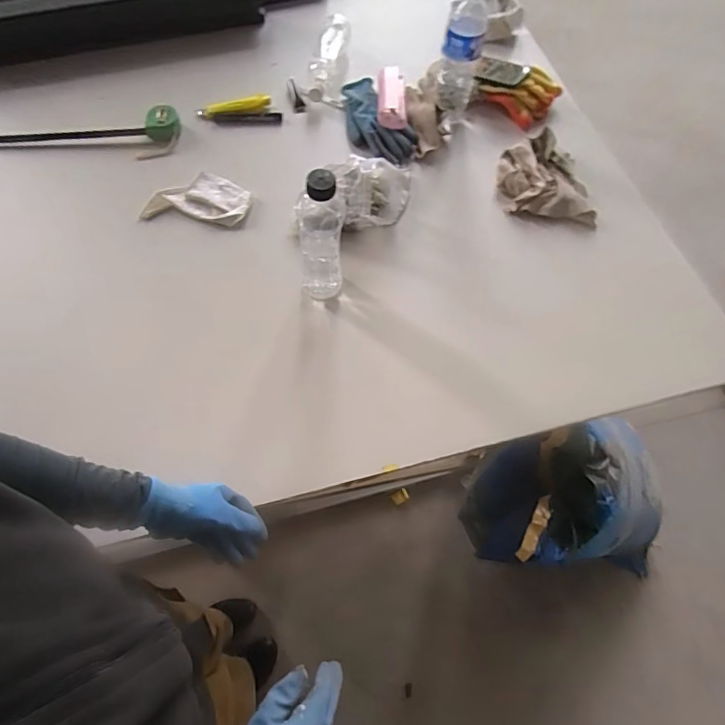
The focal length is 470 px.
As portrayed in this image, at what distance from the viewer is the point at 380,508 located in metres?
1.427

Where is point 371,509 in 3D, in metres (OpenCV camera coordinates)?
(0.023, 0.459, 1.427)

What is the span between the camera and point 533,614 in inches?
52.45

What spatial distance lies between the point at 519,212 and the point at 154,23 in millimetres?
941

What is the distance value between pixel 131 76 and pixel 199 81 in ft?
0.527

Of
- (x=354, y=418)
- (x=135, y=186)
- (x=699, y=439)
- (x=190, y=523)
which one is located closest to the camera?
(x=190, y=523)

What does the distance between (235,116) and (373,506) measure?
1.085 meters

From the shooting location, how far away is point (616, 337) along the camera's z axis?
2.657 ft

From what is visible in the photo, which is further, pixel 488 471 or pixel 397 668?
pixel 397 668

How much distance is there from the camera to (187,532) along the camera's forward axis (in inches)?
19.73

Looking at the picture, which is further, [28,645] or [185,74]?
[185,74]

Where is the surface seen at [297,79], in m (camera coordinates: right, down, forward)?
(-0.148, -0.606, 1.075)

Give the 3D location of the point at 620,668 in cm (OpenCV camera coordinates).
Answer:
(71.0, 85.6, 130.6)

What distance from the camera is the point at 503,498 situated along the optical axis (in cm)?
111.3

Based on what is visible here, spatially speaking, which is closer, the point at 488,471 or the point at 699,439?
the point at 488,471

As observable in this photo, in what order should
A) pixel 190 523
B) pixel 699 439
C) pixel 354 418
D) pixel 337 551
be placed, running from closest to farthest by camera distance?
pixel 190 523
pixel 354 418
pixel 337 551
pixel 699 439

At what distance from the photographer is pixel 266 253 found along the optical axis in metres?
0.877

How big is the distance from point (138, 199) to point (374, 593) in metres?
1.189

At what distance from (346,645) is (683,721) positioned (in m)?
0.914

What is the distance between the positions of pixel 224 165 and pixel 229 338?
1.277ft

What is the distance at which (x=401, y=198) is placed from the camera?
92.2cm

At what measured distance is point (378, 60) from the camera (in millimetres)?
1257

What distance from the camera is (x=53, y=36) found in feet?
3.617
